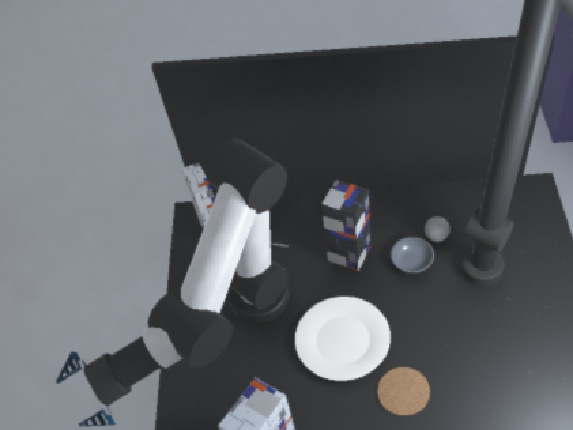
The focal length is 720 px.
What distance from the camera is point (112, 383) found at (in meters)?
1.211

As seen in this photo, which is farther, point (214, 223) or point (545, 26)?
point (214, 223)

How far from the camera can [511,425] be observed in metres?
1.310

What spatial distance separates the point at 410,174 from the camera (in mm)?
1993

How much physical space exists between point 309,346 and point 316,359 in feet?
0.114

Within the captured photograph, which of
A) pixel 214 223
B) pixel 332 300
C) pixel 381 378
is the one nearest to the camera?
pixel 214 223

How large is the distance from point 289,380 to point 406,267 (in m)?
0.360

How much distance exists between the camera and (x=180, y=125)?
6.047 ft

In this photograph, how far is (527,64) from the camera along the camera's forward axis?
110.1cm

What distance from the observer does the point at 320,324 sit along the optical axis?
149.1 cm

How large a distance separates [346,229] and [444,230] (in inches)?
9.45

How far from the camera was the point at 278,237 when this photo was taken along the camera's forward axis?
1.653 metres

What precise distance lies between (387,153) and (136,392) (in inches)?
43.40

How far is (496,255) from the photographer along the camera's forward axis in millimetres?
1460

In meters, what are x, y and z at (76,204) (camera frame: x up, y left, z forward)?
(0.034, 0.783, 2.828)

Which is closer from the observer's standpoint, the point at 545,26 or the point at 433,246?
the point at 545,26

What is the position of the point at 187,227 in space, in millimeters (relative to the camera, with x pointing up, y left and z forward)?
(-31, 227, 1700)
